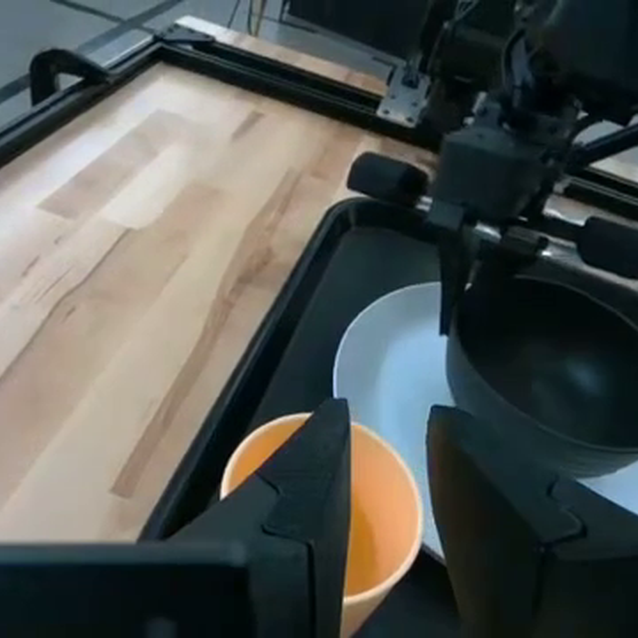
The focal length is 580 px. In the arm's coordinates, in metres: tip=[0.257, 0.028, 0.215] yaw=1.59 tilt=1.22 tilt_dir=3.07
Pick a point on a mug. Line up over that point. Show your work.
Mug: pixel (385, 521)
Spot straight below the gripper: below the image
Error right in the image: about 0.046 m
Error up in the image: about 0.067 m
Image right, in the arm's axes = (cos(yaw), sin(yaw)) = (cos(1.59), sin(1.59)) = (-0.019, 1.000)
Image up, in the arm's axes = (-sin(yaw), cos(yaw)) = (-1.000, -0.019)
Move = error right * image right + error up * image up = 0.046 * (-0.019, 1.000) + 0.067 * (-1.000, -0.019) = (-0.068, 0.045) m
New position = tip + move = (0.257, 0.028) + (-0.068, 0.045) = (0.189, 0.073) m
Length of the move = sqrt((-0.068)^2 + 0.045^2) = 0.082 m
Already lined up (within 0.02 m)? 0.082 >= 0.02, so no
